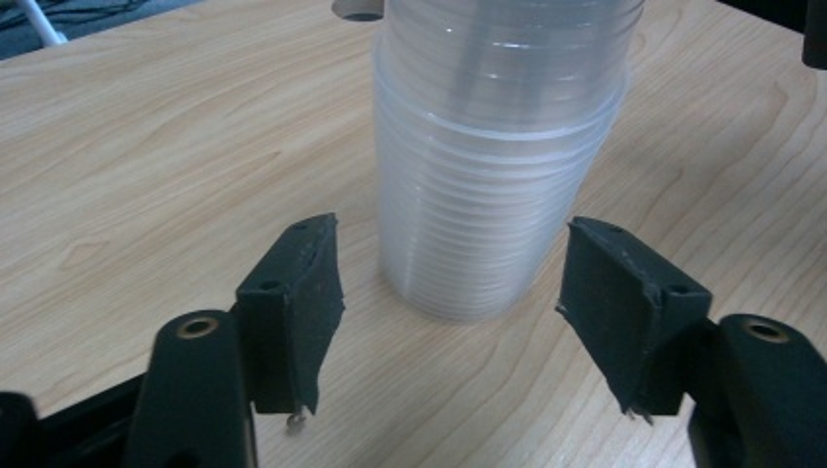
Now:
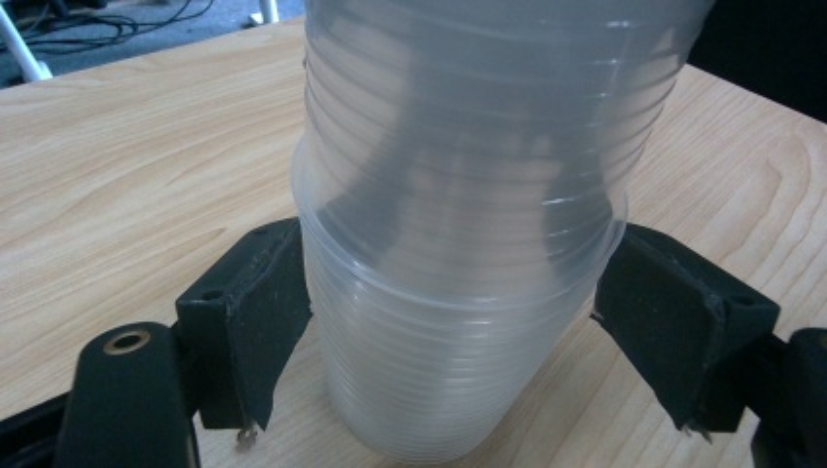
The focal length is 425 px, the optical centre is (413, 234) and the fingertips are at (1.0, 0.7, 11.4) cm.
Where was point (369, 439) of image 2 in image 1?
[419, 303]
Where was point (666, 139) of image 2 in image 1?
[677, 66]
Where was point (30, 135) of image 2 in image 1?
[98, 80]
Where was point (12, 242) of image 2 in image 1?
[105, 167]
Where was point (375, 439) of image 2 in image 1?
[424, 302]
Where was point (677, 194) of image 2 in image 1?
[686, 114]
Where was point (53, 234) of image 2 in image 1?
[136, 160]
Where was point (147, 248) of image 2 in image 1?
[217, 168]
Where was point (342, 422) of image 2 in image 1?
[396, 294]
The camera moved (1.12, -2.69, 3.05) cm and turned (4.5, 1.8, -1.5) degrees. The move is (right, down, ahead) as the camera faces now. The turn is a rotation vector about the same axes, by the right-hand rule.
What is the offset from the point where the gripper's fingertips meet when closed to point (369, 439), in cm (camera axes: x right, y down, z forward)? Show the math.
In image 1: (419, 303)
Lens distortion: small
Without the rotation = (419, 303) rotated by (-4.5, -1.8, 1.5) degrees = (403, 338)
Shift in y = 338 − 439 = -101 px
Pixels from centre = 338 − 234 = 104 px
Depth = (focal length × move down − pixels from centre × move ahead) ÷ shift = (425 × (-2.69) − 104 × 3.05) ÷ (-101) = (-1143.25 − 317.2) ÷ (-101) = -1460.45 ÷ (-101) = 14.5 cm
Right of the camera = (x − centre x) × depth ÷ focal length = (369 − 413) × 14.5 ÷ 425 = -1.5 cm
Down from the camera = (y − centre y) × depth ÷ focal length = (439 − 234) × 14.5 ÷ 425 = 7.0 cm
Offset = (right, down, depth) − fingertips = (-1.5, 7.0, 14.5) − (1.0, 0.7, 11.4) = (-2.5, 6.3, 3.1) cm
Between the fingers? no
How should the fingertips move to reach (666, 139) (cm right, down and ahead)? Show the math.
In image 1: (677, 66)
Lens distortion: small, but there's too little parallax to triangulate reliably
Depth ≈ 28.5 cm
Right of the camera ≈ 17.1 cm
Down from the camera ≈ -6.5 cm
Offset = (right, down, depth) − fingertips = (17.1, -6.5, 28.5) − (1.0, 0.7, 11.4) = (16.1, -7.2, 17.1) cm
Between the fingers? no
